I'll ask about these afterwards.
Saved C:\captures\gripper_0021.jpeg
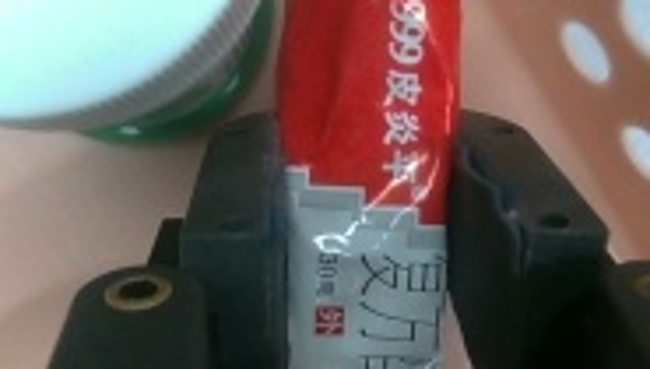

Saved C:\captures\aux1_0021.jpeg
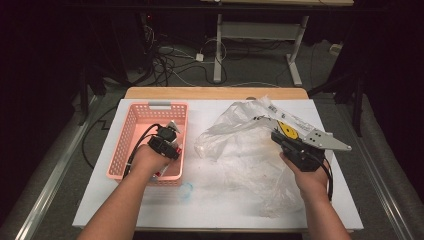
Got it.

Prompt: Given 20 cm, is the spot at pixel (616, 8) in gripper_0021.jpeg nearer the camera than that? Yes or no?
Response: Yes

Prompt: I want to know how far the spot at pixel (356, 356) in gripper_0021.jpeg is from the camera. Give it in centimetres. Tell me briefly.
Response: 9.2 cm.

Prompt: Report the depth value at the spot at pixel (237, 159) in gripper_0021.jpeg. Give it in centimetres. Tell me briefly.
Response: Maybe 9.2 cm.

